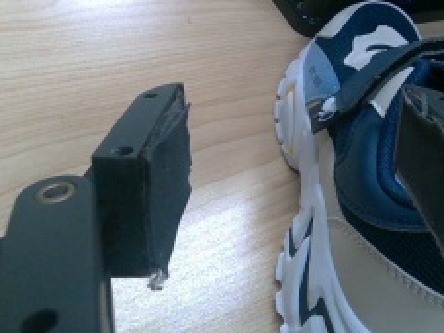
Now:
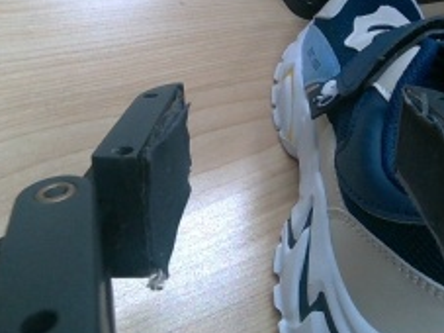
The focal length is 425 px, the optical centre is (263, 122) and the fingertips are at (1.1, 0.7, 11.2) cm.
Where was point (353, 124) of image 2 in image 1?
[351, 139]
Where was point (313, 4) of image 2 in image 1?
[315, 24]
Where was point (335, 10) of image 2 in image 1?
[335, 30]
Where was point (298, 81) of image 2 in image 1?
[300, 97]
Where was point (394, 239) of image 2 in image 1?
[388, 247]
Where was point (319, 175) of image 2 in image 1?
[319, 187]
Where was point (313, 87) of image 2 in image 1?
[314, 103]
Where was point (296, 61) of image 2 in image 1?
[298, 78]
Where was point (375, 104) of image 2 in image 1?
[371, 121]
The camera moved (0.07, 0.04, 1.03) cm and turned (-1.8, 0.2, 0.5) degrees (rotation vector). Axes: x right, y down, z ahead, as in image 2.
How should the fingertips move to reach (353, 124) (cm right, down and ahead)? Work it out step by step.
Match in image 1: (351, 139)
Lens distortion: small
Corrected for the turn = (351, 139) rotated by (1.8, -0.2, -0.5) degrees = (349, 125)
Shift in x = 349 - 353 = -4 px, too small to triangulate
Depth by eye: about 14.6 cm
Right of the camera = (x - centre x) * depth / focal length = (353 - 263) * 14.6 / 425 = 3.1 cm
Down from the camera = (y - centre y) * depth / focal length = (124 - 122) * 14.6 / 425 = 0.1 cm
Offset = (right, down, depth) - fingertips = (3.1, 0.1, 14.6) - (1.1, 0.7, 11.2) = (2.0, -0.6, 3.4) cm
Between the fingers? no
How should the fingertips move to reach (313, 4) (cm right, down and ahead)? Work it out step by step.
Match in image 1: (315, 24)
Lens distortion: small
Corrected for the turn = (315, 24) rotated by (1.8, -0.2, -0.5) degrees = (313, 9)
Shift in y = 9 - 4 = 5 px, too small to triangulate
Depth by eye: about 28.0 cm
Right of the camera = (x - centre x) * depth / focal length = (313 - 263) * 28.0 / 425 = 3.3 cm
Down from the camera = (y - centre y) * depth / focal length = (4 - 122) * 28.0 / 425 = -7.8 cm
Offset = (right, down, depth) - fingertips = (3.3, -7.8, 28.0) - (1.1, 0.7, 11.2) = (2.2, -8.5, 16.8) cm
Between the fingers? no
